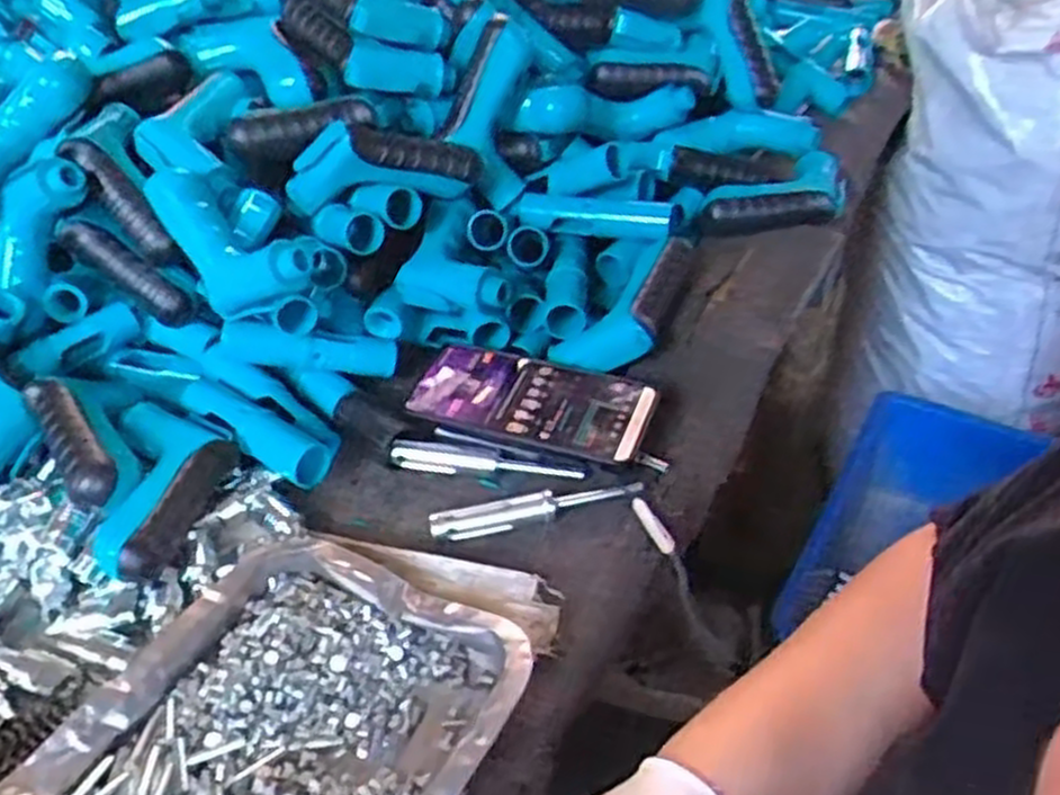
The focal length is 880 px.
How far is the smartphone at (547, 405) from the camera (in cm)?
59.0
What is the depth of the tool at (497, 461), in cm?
57.9
